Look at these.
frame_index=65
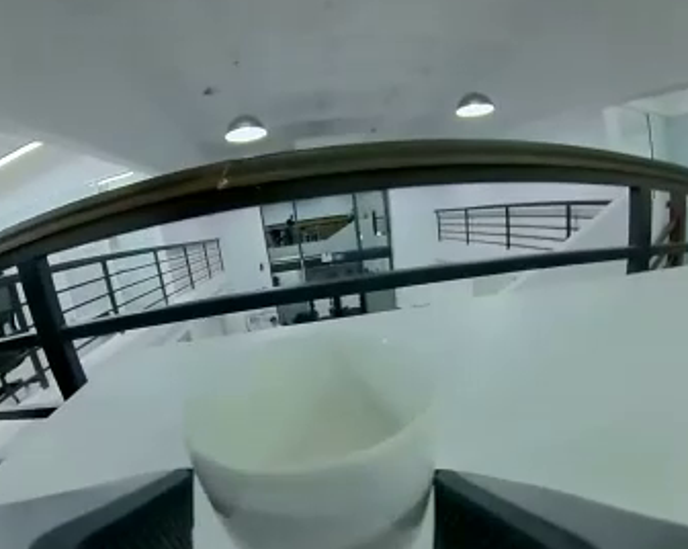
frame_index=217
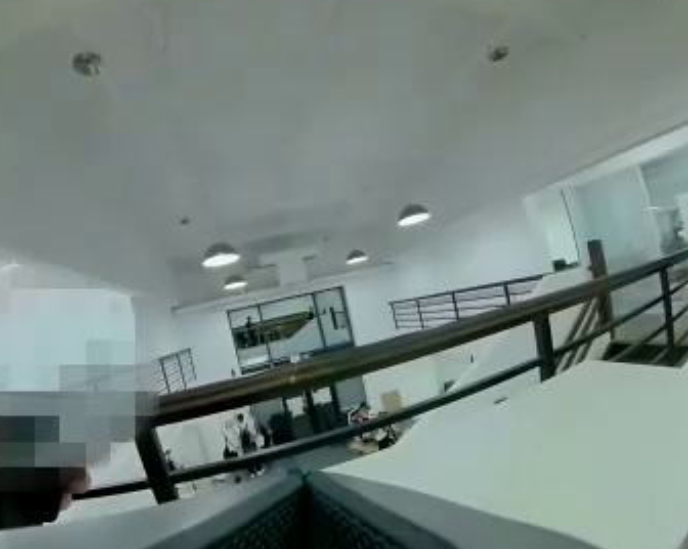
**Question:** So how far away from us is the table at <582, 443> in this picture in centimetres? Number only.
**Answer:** 51.9

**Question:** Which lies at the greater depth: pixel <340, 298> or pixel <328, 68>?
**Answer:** pixel <340, 298>

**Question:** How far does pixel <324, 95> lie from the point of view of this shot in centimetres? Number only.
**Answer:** 339.4

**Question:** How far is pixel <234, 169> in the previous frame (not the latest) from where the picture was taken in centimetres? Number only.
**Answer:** 48.9

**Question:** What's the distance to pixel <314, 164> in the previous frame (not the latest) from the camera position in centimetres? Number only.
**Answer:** 50.6

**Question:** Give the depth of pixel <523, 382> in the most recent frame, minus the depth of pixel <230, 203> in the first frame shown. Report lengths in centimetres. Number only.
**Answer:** 225.3

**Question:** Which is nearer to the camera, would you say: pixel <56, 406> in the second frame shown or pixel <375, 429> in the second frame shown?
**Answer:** pixel <56, 406> in the second frame shown

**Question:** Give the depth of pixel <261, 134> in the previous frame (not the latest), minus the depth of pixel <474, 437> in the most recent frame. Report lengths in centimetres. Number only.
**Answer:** 315.7

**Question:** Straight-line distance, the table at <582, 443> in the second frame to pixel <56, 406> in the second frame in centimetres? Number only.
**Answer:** 82.9

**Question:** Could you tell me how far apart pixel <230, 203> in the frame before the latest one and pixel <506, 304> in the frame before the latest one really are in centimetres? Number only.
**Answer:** 45.2

